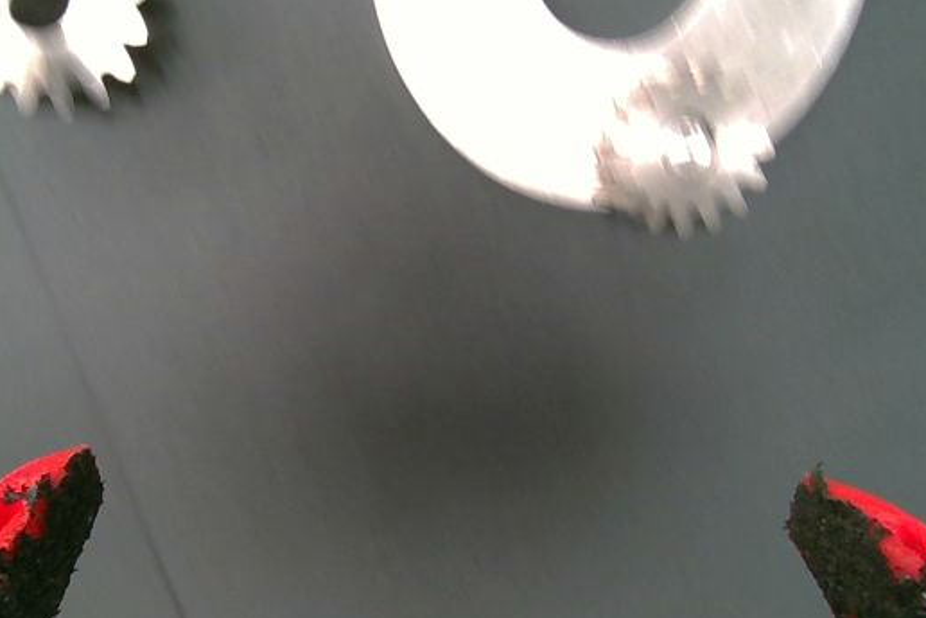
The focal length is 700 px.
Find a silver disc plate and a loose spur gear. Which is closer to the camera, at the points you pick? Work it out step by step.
Silver disc plate: at (505, 133), depth ≈ 21.1 cm
Loose spur gear: at (40, 4), depth ≈ 17.4 cm
Compare the depths: 17.4 < 21.1
Answer: loose spur gear
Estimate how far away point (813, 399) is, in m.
0.238
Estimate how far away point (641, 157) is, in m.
0.213
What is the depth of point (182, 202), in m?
0.216
